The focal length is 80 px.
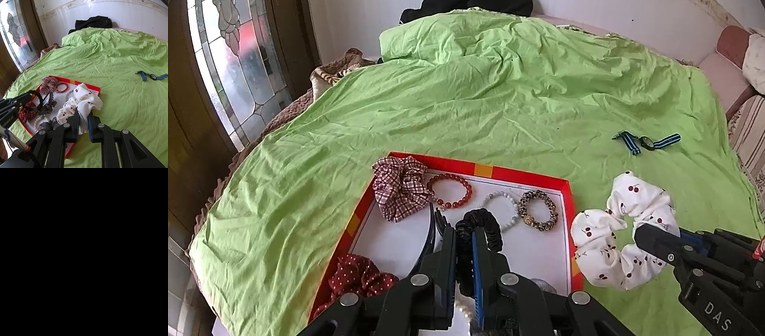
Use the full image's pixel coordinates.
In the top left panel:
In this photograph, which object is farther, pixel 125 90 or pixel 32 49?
pixel 32 49

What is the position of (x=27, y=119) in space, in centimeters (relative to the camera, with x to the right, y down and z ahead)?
(-23.3, 14.3, 23.9)

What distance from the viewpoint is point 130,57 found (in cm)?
40.3

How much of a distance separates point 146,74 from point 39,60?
2.877 ft

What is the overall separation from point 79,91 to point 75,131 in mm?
63

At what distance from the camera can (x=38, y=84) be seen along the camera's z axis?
382mm

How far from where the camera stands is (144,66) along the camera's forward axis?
358 millimetres

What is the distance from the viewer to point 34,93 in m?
0.16

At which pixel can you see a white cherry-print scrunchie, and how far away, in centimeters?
[83, 102], 10.5 centimeters

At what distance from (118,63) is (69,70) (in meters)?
0.28

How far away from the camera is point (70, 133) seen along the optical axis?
0.07 m

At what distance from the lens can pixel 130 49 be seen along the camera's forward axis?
0.39 meters

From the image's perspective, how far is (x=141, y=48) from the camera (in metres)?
0.35

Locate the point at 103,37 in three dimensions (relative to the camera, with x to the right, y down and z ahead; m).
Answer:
(0.130, -0.309, 0.454)

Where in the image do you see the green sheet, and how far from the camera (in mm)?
(135, 103), 237 mm

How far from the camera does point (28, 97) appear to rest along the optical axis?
144 millimetres

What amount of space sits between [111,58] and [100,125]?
0.46 meters

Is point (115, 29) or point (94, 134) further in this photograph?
point (115, 29)

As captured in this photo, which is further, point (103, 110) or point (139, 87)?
point (139, 87)
